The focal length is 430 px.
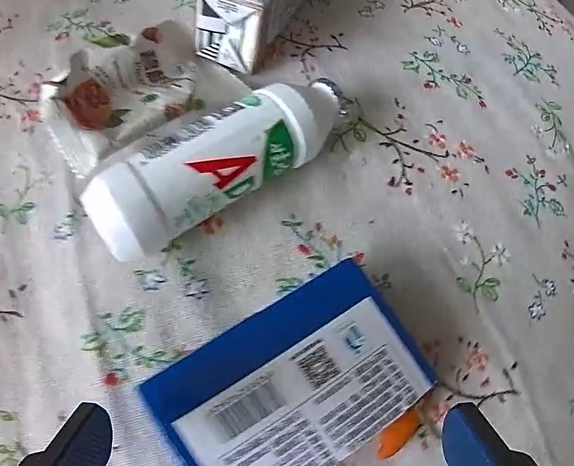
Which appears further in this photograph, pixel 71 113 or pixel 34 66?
pixel 34 66

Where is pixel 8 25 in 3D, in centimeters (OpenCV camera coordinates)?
(-18.9, -15.1, 22.9)

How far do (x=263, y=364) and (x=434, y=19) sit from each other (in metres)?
0.25

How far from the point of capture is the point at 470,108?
0.741ft

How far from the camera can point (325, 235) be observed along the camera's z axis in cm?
18.6

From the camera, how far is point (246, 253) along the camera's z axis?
7.07 inches

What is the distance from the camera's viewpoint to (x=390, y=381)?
13.9cm

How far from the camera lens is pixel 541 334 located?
17.3 centimetres

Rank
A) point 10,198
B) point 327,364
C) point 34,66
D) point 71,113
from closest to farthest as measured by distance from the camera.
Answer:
point 327,364 → point 71,113 → point 10,198 → point 34,66

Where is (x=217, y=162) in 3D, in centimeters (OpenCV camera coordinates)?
(-2.5, -2.6, 15.8)

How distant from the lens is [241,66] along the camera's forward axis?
0.22 m

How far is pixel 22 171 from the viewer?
7.31 inches

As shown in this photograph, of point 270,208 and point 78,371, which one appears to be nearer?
point 78,371

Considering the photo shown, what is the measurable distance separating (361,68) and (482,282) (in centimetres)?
13.3

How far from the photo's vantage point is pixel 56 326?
158mm

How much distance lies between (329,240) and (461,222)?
6.6cm

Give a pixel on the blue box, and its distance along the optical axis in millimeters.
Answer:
(289, 395), 132 millimeters

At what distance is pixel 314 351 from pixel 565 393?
129mm
